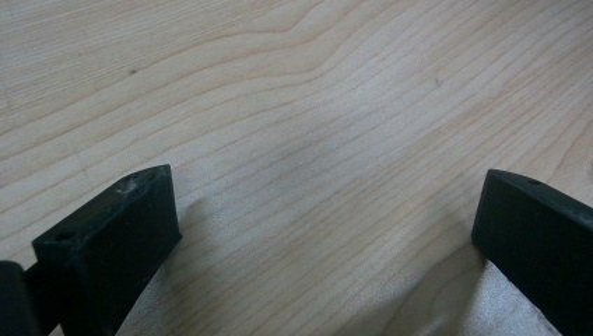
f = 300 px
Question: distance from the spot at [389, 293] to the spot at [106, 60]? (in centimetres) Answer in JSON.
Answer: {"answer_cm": 13.8}

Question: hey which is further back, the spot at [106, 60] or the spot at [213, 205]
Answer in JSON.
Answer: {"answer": "spot at [106, 60]"}

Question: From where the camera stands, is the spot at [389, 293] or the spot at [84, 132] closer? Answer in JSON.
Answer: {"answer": "spot at [389, 293]"}

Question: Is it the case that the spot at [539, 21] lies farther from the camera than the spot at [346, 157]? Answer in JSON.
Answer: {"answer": true}

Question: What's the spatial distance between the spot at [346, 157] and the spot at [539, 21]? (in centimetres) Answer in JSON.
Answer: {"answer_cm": 11.6}

